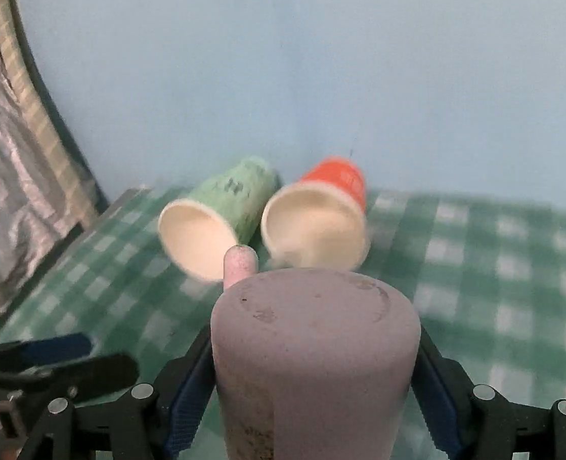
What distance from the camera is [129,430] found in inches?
2.34

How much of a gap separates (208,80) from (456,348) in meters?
0.38

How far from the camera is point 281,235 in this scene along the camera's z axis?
0.27 meters

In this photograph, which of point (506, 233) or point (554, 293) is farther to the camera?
point (506, 233)

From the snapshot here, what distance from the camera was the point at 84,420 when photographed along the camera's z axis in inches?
2.48

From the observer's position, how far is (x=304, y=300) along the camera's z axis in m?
0.10

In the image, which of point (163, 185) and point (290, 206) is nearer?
point (290, 206)

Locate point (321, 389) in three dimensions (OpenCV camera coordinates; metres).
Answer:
(0.009, 0.039, 0.070)

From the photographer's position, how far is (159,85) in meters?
0.37

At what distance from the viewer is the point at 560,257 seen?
0.21 m

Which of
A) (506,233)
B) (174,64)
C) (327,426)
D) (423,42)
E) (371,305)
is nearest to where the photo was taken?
(327,426)

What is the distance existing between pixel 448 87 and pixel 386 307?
0.25 m

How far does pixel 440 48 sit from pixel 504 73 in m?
0.06

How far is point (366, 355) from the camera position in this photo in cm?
7.3

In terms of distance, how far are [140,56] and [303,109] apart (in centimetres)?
24.8

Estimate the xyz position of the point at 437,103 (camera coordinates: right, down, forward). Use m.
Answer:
(0.144, -0.125, 0.257)

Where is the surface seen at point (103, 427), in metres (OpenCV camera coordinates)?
(-0.051, 0.053, 0.063)

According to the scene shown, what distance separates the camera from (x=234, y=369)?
7.9 cm

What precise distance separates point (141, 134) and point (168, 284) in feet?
0.90

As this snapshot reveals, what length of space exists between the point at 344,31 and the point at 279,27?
67 mm

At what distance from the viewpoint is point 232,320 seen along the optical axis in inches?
3.41

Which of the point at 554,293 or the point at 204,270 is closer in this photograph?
the point at 554,293

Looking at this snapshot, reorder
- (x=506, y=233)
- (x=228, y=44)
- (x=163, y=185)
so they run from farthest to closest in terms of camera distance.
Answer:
(x=163, y=185)
(x=228, y=44)
(x=506, y=233)
